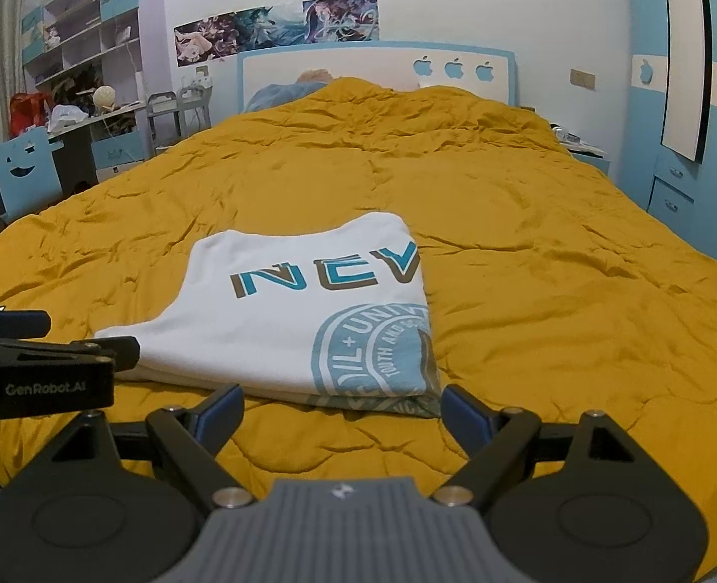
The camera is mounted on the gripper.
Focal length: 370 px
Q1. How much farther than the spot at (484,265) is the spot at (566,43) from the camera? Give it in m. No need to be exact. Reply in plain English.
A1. My estimate is 1.1 meters.

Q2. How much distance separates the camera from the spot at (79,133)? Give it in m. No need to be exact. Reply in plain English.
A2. It's 1.7 meters away.

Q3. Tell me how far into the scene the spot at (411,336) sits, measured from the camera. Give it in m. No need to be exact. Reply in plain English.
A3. Roughly 0.3 meters from the viewpoint.

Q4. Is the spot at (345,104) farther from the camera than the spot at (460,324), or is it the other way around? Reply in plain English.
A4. That would be the spot at (345,104).

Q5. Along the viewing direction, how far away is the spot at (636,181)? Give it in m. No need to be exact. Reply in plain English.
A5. Close to 1.7 meters.

